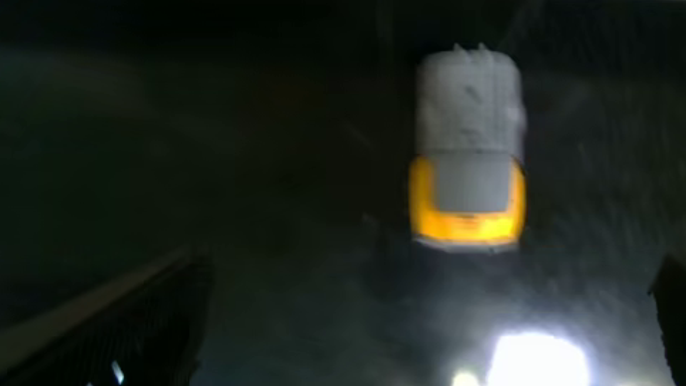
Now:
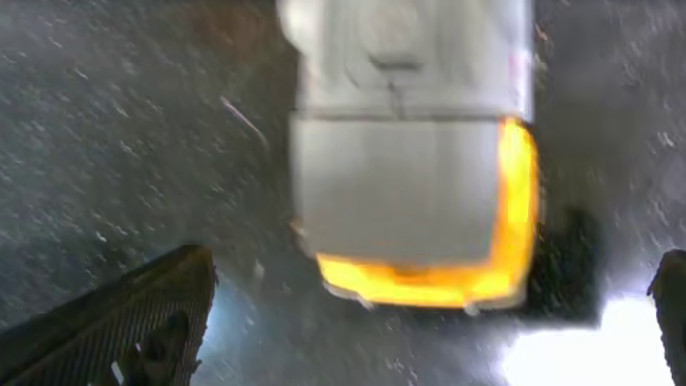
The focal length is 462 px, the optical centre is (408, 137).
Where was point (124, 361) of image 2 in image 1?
on the gripper
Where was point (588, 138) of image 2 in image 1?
[544, 151]
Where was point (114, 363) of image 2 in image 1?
on the gripper
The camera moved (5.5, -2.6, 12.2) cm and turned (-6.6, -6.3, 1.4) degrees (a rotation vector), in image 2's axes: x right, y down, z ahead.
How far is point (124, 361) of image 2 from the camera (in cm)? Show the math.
Match in image 1: it moves with the camera, so can't triangulate
Estimated depth ≈ 7.4 cm
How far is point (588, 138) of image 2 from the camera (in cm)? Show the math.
Match in image 1: (544, 151)
Lens distortion: small
Without the rotation = (544, 151) rotated by (6.6, 6.3, -1.4) degrees = (602, 93)
Shift in y = 93 - 138 = -45 px
Pixels from centre = 93 - 137 = -44 px
Depth = (focal length · move down - pixels from centre · move ahead) / shift = (462 · (-2.6) - (-44) · 12.2) / (-45) = (-1201.2 - (-536.8)) / (-45) = -664.4 / (-45) = 14.8 cm
